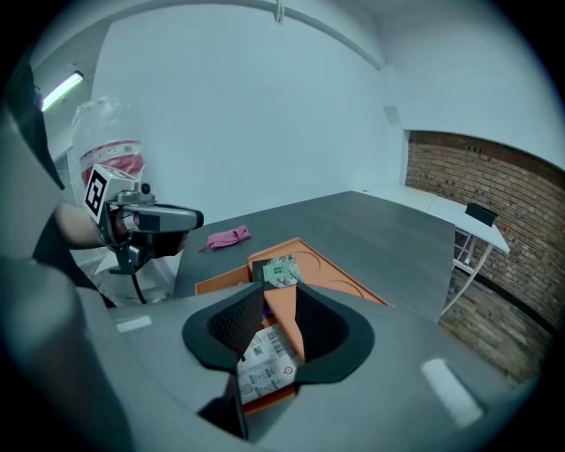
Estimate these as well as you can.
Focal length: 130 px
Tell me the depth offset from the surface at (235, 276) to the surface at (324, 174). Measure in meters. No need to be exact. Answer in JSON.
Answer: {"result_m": 0.59}
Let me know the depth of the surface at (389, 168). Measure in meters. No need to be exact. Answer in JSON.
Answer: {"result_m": 1.15}
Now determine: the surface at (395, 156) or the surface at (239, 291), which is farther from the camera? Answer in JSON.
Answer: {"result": "surface at (395, 156)"}
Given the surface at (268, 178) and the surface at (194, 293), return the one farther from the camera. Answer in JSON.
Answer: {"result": "surface at (268, 178)"}
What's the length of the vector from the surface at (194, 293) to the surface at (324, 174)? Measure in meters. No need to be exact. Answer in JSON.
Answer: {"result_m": 0.91}
